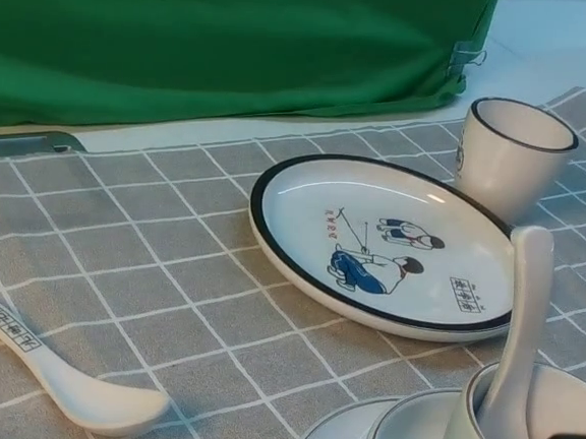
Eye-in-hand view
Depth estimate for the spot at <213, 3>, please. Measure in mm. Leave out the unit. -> 652
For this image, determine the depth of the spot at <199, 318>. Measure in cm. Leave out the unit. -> 50.5
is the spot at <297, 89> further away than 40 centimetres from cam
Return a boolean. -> True
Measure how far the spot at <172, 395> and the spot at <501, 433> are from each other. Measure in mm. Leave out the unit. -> 162
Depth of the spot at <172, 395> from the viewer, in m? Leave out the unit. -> 0.449
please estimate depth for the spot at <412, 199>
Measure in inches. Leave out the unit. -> 26.0
